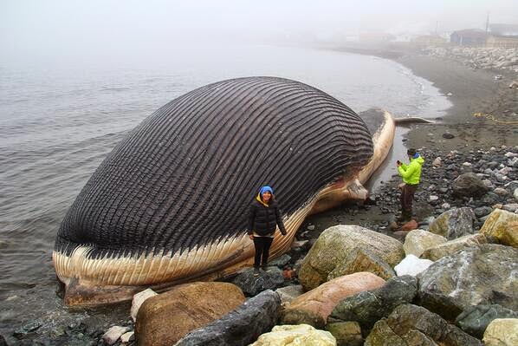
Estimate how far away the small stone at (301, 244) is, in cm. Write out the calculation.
Endpoints: (291, 244), (308, 242)
Physical size ~ 29.6 cm
Size in the image = sqrt((308 - 291)**2 + (244 - 242)**2) = 17 px
Focal length ~ 450 px
Distance = focal length * physical size / size in the image = 450 * 29.6 / 17 = 783.5 cm
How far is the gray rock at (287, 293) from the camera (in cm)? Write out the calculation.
Endpoints: (277, 293), (302, 287)
Physical size ~ 34.4 cm
Size in the image = sqrt((302 - 277)**2 + (293 - 287)**2) = 26 px
Distance = focal length * physical size / size in the image = 450 * 34.4 / 26 = 595.4 cm
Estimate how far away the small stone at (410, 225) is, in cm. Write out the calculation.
Endpoints: (401, 227), (417, 223)
Physical size ~ 30.8 cm
Size in the image = sqrt((417 - 401)**2 + (227 - 223)**2) = 16 px
Distance = focal length * physical size / size in the image = 450 * 30.8 / 16 = 866.2 cm
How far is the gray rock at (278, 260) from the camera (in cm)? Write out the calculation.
Endpoints: (268, 266), (291, 257)
Physical size ~ 40.4 cm
Size in the image = sqrt((291 - 268)**2 + (266 - 257)**2) = 25 px
Distance = focal length * physical size / size in the image = 450 * 40.4 / 25 = 727.2 cm
